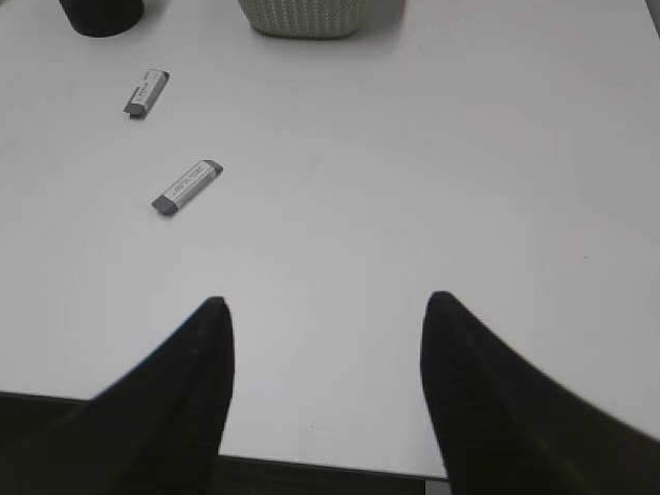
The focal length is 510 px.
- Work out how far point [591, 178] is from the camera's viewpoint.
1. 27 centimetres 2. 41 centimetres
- 2
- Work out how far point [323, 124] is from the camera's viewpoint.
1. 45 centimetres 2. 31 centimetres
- 1
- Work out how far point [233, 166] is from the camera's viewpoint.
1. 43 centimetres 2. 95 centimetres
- 1
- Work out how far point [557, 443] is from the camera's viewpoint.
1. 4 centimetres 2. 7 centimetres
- 2
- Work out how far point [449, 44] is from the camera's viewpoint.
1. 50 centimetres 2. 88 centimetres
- 1
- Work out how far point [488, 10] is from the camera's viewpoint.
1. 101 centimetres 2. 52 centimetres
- 2
